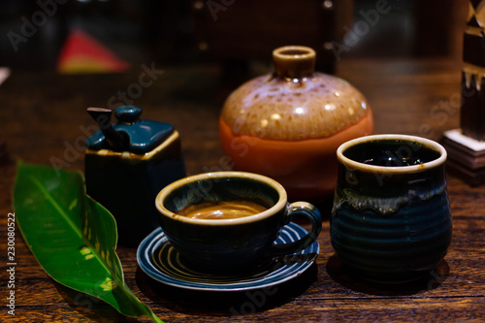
Give me the depth of the jar lid at (127, 131). Report lengths in centimetres. -> 80.3 centimetres
I'd like the real length of the espresso cup at (239, 224), please. Report lengths in centimetres. -> 12.2 centimetres
How long would the blue striped saucer be if I held it up to a ruler, in centimetres? -> 13.3 centimetres
How far is the blue striped saucer at (191, 278) away from the espresso cup at (239, 224), in centimetres? -> 6.1 centimetres
